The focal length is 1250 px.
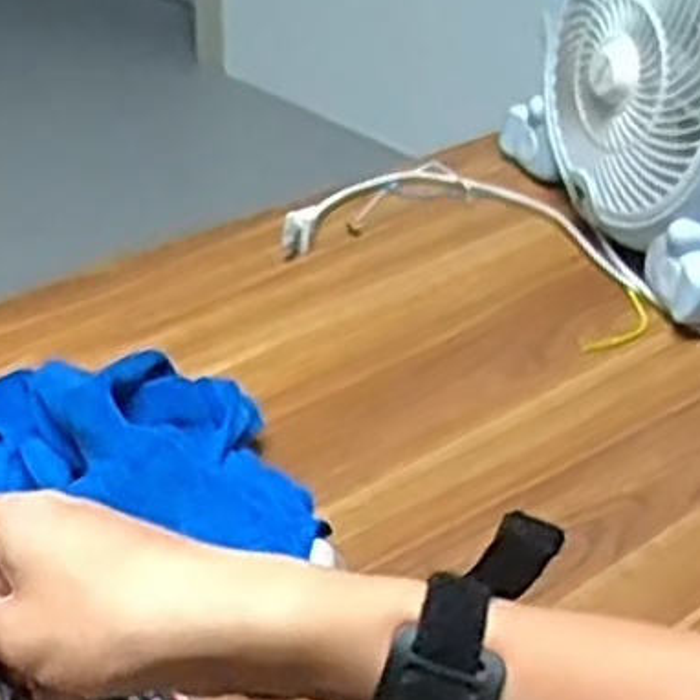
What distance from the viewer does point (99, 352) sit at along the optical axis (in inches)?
29.73

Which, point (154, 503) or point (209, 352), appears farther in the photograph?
point (209, 352)

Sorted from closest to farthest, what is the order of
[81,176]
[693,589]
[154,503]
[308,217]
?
1. [154,503]
2. [693,589]
3. [308,217]
4. [81,176]

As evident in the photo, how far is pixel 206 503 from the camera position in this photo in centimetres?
54.5

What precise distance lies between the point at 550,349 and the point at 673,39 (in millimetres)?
208

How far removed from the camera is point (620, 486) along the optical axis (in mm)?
673

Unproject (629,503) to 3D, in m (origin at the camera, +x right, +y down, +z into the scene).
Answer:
(0.149, 0.082, 0.659)

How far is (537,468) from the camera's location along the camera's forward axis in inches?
27.27

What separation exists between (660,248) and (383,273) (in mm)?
180

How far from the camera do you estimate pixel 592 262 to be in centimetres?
84.2

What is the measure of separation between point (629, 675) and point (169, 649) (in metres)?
0.138

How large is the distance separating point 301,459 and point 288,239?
7.82 inches

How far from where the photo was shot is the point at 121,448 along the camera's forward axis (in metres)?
0.558

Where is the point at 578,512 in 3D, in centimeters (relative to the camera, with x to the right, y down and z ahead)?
(12.0, 8.5, 65.0)

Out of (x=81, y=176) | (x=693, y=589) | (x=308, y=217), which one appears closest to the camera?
(x=693, y=589)

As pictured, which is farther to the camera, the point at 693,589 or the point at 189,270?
the point at 189,270

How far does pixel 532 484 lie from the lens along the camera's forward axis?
683mm

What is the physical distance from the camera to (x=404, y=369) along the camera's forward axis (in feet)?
2.457

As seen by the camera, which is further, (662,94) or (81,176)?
(81,176)

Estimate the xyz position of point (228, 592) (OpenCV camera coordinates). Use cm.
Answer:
(-3.7, 7.4, 38.6)

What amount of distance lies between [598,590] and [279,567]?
27.1cm

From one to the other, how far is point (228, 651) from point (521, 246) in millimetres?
525

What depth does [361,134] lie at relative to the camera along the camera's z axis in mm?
2630
